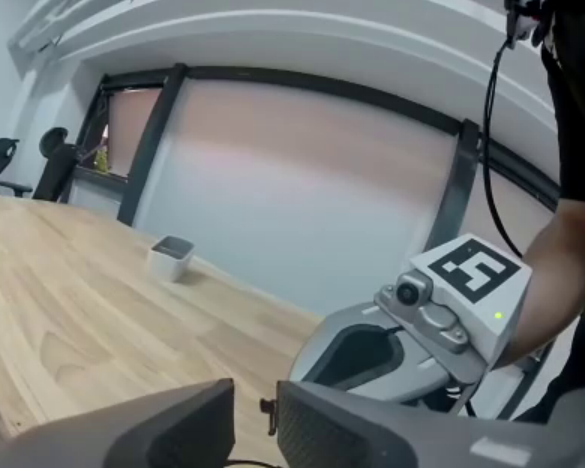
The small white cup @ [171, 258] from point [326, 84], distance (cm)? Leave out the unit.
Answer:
120.4
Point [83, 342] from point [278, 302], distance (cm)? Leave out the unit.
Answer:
55.8
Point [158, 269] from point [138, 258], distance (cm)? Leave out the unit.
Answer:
13.0
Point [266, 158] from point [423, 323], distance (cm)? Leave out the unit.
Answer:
120.0
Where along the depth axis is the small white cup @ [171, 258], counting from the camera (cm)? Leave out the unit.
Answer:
48.3
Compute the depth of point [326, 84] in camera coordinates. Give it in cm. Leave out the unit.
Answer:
116.7
